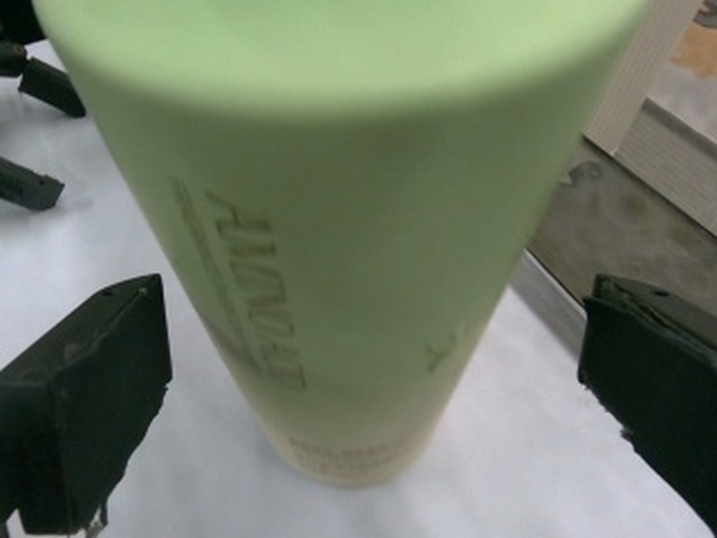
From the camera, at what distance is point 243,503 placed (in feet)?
0.616

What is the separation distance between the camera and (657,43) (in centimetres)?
23.0

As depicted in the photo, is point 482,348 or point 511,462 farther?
point 482,348

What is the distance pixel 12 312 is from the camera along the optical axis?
235 millimetres

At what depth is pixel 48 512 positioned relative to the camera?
6.3cm

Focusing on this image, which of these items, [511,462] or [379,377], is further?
[511,462]

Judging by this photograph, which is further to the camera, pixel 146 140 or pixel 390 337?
pixel 390 337

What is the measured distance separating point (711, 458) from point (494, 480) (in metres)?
0.137

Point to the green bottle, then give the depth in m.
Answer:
(328,225), 0.057 m

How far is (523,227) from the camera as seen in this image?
0.254 ft

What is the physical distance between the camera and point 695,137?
0.994 ft

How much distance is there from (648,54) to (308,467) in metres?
0.237

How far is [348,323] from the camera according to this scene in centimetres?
7.7

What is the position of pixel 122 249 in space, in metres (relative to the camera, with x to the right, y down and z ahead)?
(-0.128, -0.010, 0.257)

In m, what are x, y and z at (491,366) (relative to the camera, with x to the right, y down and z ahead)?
(0.059, 0.043, 0.221)

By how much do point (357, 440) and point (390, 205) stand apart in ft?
0.302

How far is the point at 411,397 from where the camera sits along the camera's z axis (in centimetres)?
11.2

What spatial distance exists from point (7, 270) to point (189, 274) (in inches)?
9.19
